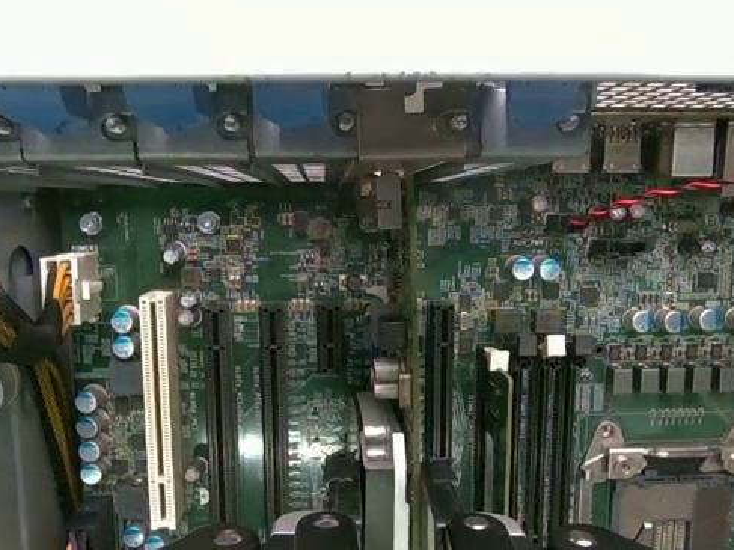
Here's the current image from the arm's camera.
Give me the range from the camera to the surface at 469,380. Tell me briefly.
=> 225 mm.
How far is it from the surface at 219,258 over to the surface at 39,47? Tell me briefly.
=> Straight line: 154 mm.
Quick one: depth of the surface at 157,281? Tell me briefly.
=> The camera is 214 mm from the surface at 157,281.
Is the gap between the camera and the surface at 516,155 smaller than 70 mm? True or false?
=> False.
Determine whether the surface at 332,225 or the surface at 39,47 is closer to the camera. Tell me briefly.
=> The surface at 39,47, it seems.
